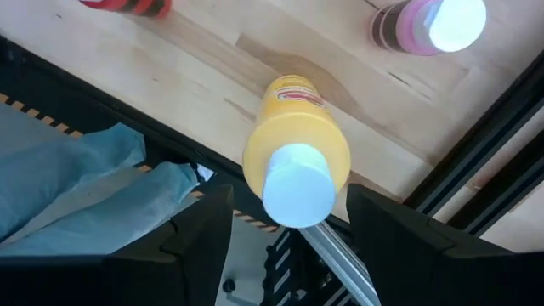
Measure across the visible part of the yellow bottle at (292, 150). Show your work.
Physical size ≈ 4.5 cm
Edges: (251, 135), (348, 171)
Size in pixels = √((348 - 251)² + (171 - 135)²) = 103 px
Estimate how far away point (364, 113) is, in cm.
25.2
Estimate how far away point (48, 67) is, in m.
0.248
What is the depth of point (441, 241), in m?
0.064
